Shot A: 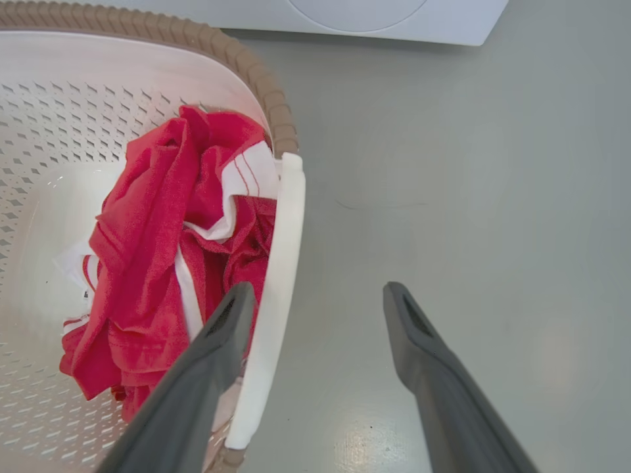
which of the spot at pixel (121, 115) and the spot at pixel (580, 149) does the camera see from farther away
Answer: the spot at pixel (580, 149)
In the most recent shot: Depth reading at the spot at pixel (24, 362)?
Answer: 25.7 cm
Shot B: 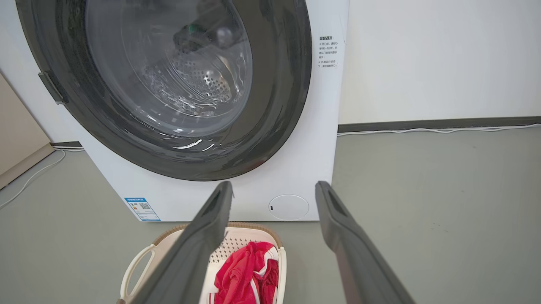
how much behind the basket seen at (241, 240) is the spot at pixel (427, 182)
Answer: 17.2 cm
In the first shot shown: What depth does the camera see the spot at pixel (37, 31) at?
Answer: 16.2 cm
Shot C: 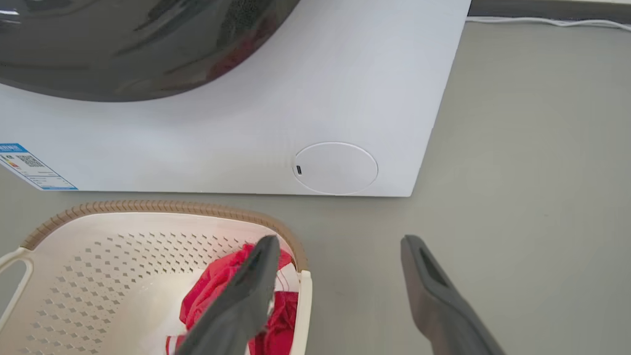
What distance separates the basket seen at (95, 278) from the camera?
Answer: 37.3 cm
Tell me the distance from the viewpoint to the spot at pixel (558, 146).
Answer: 46.6 cm
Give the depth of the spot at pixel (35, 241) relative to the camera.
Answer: 31.6 cm
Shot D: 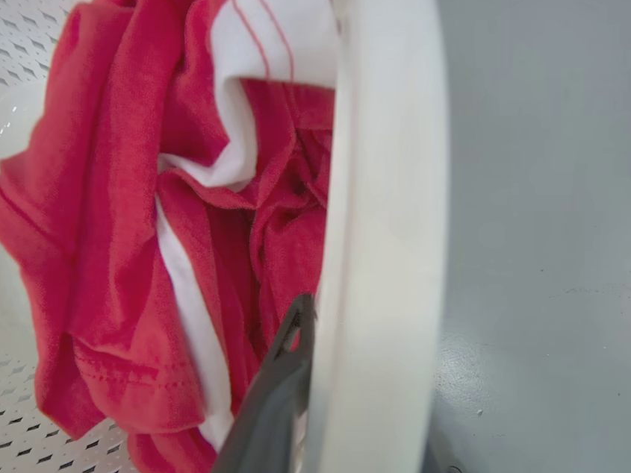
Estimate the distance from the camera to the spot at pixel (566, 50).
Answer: 16.6 cm
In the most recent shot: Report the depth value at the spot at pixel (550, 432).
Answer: 18.2 cm
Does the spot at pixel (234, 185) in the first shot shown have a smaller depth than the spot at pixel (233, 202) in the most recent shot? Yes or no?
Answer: no
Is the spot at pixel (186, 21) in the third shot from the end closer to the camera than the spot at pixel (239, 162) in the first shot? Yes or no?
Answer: no
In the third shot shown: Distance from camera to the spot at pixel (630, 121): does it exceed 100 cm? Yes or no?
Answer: no
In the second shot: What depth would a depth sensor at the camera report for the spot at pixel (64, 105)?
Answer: 41.6 cm
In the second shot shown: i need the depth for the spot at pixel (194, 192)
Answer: 58.0 cm
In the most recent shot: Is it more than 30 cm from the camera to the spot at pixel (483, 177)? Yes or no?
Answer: no
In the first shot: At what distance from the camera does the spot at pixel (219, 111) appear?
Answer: 18.4 cm
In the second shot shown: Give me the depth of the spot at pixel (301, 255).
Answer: 55.3 cm
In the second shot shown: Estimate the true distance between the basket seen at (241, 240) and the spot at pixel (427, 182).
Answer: 62.3 cm
